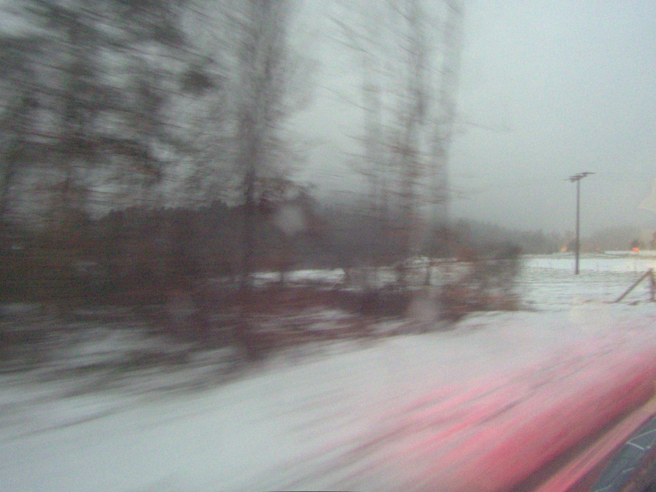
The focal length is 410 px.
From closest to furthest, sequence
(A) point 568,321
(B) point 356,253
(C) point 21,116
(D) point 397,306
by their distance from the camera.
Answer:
(C) point 21,116 < (A) point 568,321 < (D) point 397,306 < (B) point 356,253

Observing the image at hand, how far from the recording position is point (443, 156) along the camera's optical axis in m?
10.1

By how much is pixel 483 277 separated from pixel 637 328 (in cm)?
629

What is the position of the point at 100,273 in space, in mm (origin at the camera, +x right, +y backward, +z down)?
(-4958, -8704, 585)

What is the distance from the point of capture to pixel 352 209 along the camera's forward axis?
1229 centimetres

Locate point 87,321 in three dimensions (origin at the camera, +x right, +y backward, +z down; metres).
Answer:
(-7.18, -11.94, 2.18)

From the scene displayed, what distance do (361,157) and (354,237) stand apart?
9.85ft

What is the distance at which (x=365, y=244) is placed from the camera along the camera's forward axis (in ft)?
45.6

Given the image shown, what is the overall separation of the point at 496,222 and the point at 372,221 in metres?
5.06

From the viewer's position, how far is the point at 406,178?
12.4m

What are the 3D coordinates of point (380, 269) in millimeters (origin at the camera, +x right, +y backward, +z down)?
(1550, -12177, 684)

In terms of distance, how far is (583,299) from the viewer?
62.4 ft

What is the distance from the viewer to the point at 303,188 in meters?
44.6

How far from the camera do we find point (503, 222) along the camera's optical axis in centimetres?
1423

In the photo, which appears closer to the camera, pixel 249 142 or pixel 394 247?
pixel 249 142

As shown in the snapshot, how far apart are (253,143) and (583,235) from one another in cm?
5713

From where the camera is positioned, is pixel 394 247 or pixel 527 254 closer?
pixel 394 247

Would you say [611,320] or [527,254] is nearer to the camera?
[611,320]

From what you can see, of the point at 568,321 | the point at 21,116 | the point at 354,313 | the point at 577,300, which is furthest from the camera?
the point at 577,300

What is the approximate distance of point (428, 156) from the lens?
12.6 meters

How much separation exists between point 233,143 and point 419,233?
7750 millimetres

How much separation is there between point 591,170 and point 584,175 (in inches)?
50.7

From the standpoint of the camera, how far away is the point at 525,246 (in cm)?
1486
